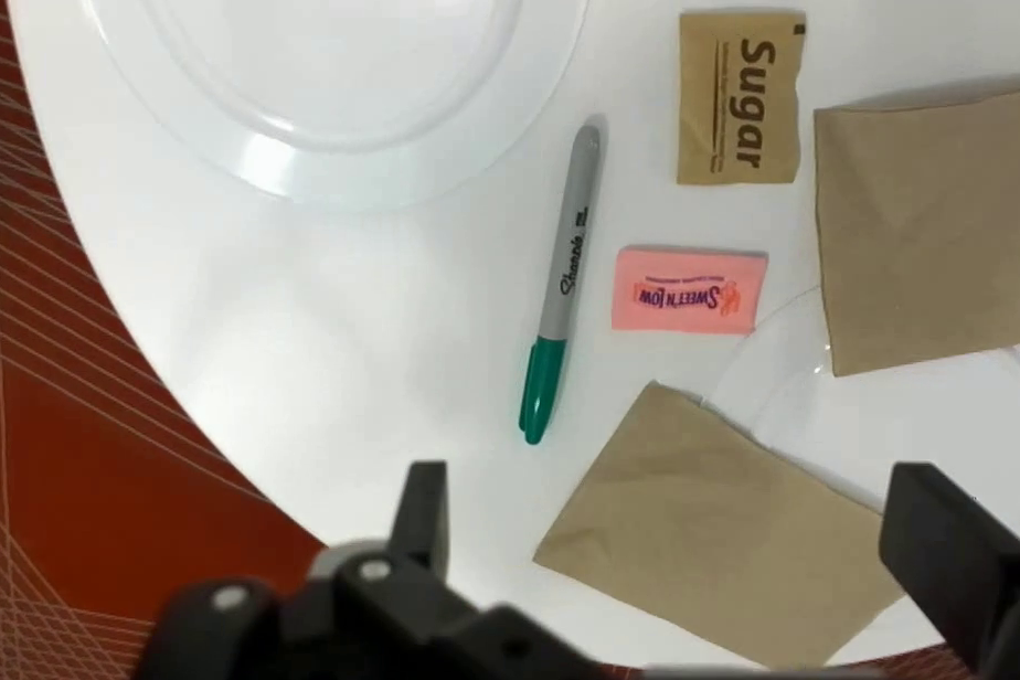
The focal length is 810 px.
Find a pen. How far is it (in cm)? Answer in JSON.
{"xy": [563, 282], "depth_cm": 33.6}
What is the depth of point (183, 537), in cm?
67.4
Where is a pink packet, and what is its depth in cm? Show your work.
Pixel: (690, 289)
Edges: (612, 287), (760, 293)
Apparent span = sqrt((760 - 612)^2 + (293 - 287)^2) = 148 px
Actual span: about 6.3 cm
Depth = focal length * actual span / apparent span = 810 * 6.3 / 148 = 34.5 cm
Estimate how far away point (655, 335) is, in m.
0.35
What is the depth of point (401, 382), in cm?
35.8
